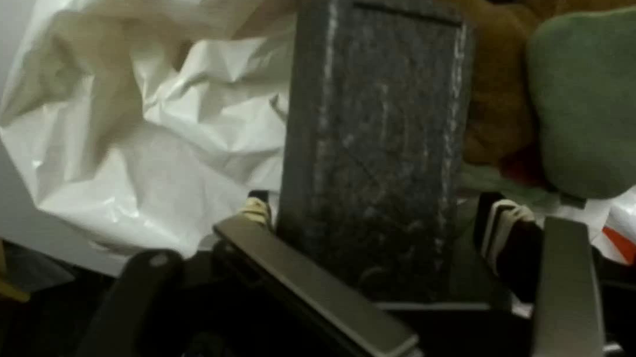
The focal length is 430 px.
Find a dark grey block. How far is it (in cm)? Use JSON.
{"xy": [374, 130], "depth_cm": 12.4}
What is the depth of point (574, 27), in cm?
13.3
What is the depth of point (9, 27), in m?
0.199
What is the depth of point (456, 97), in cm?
13.1
